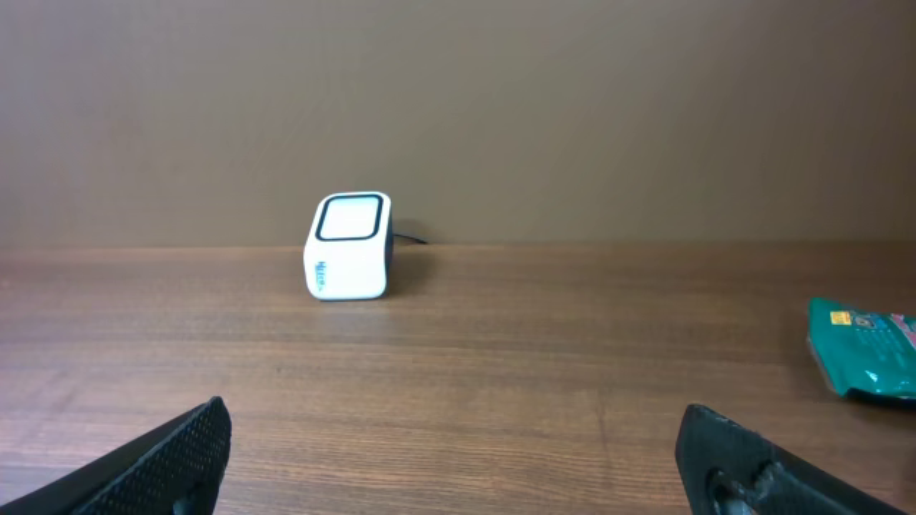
[request] The green packet sits on which side of the fingers, left or right? Use a full sentence.
[reply] In the photo, the green packet is found to the right of the gripper.
[request] How much approach distance remains between the fingertips and the green packet? [centimetres] Use a full sentence.
[reply] Along the gripper's pointing direction, the green packet lies ahead of the fingertips by 22.7cm.
[request] my fingertips and the white barcode scanner: how far apart? [centimetres] Use a full sentence.
[reply] The separation between the fingertips and the white barcode scanner measures 43.9cm.
